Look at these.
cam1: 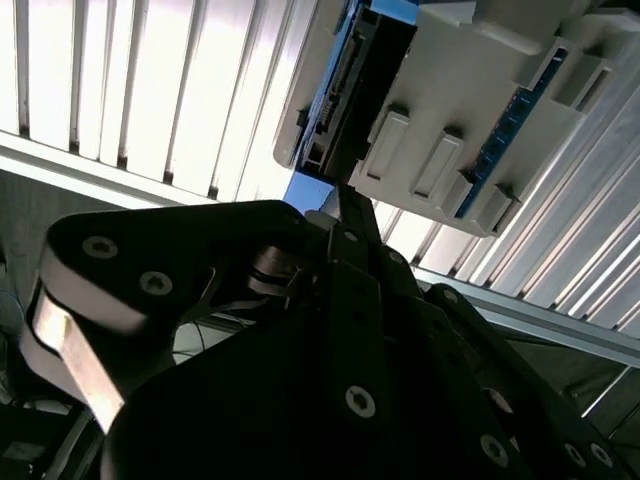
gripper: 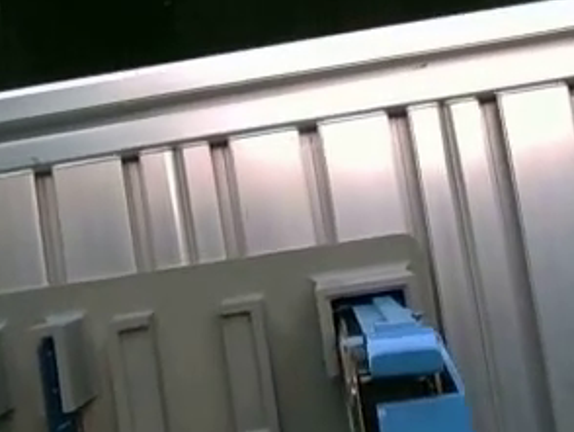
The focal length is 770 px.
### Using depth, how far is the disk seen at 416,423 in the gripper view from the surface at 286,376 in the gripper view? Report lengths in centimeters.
roughly 15.0 cm

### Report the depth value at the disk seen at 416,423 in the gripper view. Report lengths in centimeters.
roughly 18.1 cm

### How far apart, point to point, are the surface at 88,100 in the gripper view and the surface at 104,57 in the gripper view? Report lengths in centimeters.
roughly 85.9 cm

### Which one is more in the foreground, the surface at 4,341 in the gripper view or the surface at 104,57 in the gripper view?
the surface at 4,341 in the gripper view

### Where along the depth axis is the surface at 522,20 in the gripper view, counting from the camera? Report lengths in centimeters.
roughly 33.1 cm

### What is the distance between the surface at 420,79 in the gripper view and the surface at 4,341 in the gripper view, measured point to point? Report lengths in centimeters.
roughly 21.0 cm

